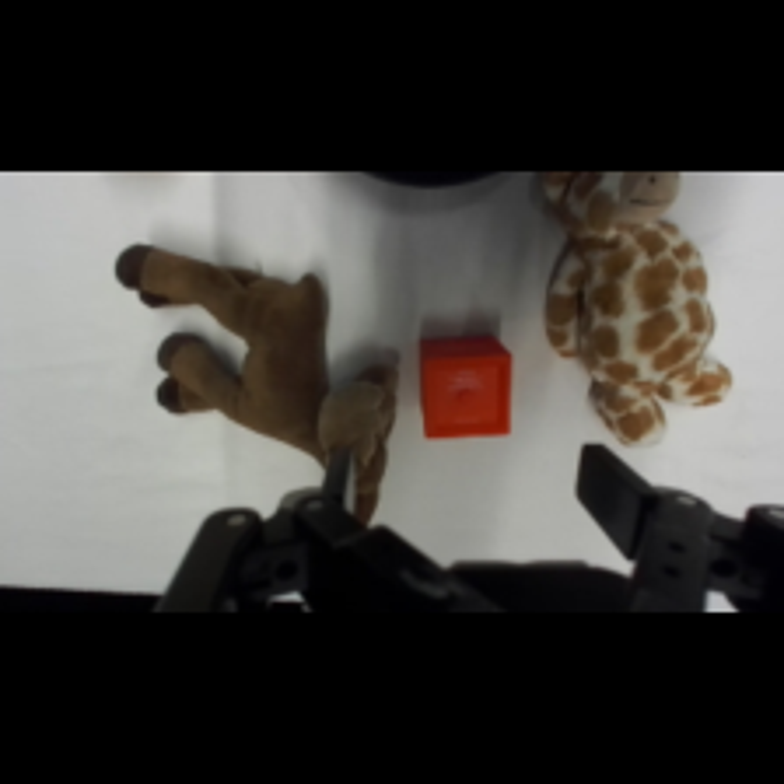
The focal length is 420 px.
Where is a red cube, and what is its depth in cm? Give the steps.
Location: (467, 386)
Endpoints: (421, 385), (509, 385)
Apparent size = 509 − 421 = 88 px
Real size ≈ 5.7 cm
Depth = focal length × real size / apparent size = 420 × 5.7 / 88 = 27.2 cm
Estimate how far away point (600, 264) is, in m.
0.26
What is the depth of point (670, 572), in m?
0.08
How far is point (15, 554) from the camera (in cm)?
39.4
